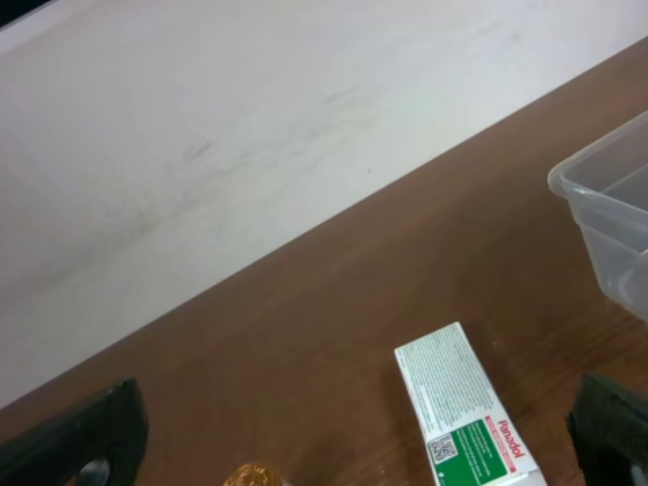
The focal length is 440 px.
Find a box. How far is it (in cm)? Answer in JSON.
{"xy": [477, 450], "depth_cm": 22.9}
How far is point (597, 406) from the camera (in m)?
0.086
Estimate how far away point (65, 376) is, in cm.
62.1
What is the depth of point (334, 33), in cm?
54.9
